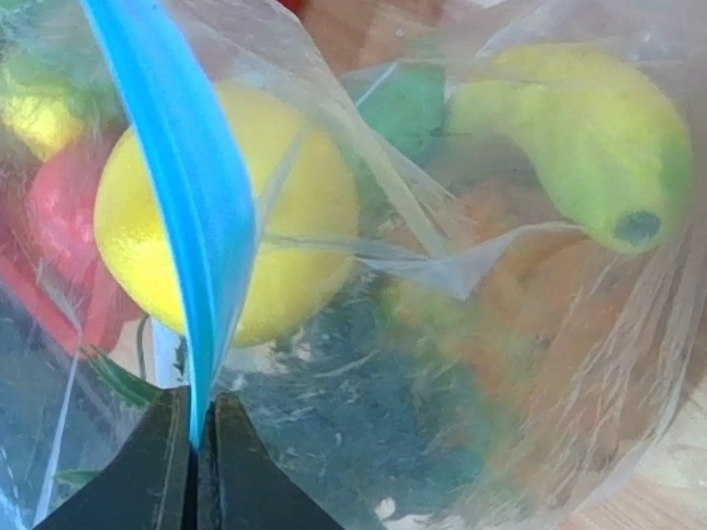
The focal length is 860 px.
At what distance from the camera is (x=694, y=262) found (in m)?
0.294

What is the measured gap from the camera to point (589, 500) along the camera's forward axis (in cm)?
32.1

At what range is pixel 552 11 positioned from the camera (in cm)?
31.4

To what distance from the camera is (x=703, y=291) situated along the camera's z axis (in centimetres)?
30.0

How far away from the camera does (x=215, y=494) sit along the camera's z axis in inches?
3.68

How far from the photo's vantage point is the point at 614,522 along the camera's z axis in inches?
12.77

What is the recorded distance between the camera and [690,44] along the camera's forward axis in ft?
0.965

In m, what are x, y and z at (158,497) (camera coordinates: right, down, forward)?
(-0.021, 0.026, 0.091)

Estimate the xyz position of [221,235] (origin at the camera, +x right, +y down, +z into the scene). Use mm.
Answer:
(-19, -4, 118)

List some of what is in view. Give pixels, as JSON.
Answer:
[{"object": "yellow-green fruit", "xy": [593, 132]}, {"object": "yellow lemon", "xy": [293, 211]}, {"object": "bag", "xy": [553, 291]}]

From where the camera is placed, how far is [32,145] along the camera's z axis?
17.7cm
